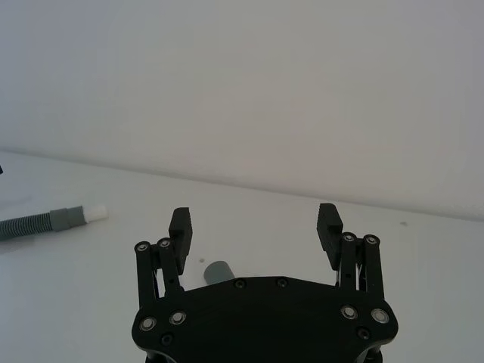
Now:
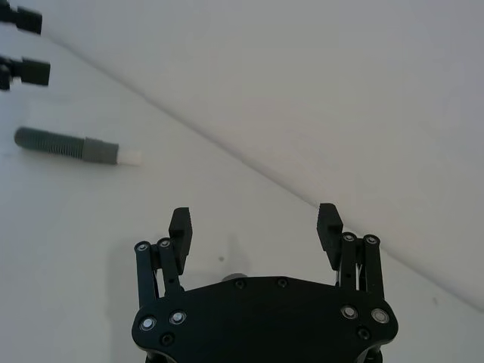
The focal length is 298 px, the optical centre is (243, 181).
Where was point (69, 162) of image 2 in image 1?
[43, 238]
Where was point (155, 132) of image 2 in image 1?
[112, 188]
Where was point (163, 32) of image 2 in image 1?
[89, 105]
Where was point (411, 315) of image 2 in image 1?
hidden
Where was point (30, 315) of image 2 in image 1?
out of view
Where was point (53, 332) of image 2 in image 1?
out of view
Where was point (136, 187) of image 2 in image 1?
[109, 236]
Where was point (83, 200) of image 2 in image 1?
[65, 263]
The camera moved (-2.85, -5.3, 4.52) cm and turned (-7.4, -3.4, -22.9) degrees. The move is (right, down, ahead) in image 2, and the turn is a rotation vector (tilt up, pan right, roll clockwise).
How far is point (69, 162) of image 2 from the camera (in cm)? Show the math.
Same point in image 1: (43, 238)
Lens distortion: small
With the camera's turn undone = (43, 238) rotated by (7.4, 3.4, 22.9) degrees = (69, 123)
Shift in y = 123 - 162 = -39 px
Pixels from centre = 123 - 181 = -58 px
Depth = (focal length · move down - pixels from centre · move ahead) / shift = (298 · (-5.3) - (-58) · 4.52) / (-39) = (-1579.4 - (-262.16)) / (-39) = -1317.24 / (-39) = 33.8 cm
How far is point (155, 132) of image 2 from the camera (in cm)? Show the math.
Same point in image 1: (112, 188)
Lens distortion: small
With the camera's turn undone = (112, 188) rotated by (7.4, 3.4, 22.9) degrees = (145, 103)
Shift in y = 103 - 132 = -29 px
Pixels from centre = 103 - 181 = -78 px
Depth = (focal length · move down - pixels from centre · move ahead) / shift = (298 · (-5.3) - (-78) · 4.52) / (-29) = (-1579.4 - (-352.56)) / (-29) = -1226.84 / (-29) = 42.3 cm
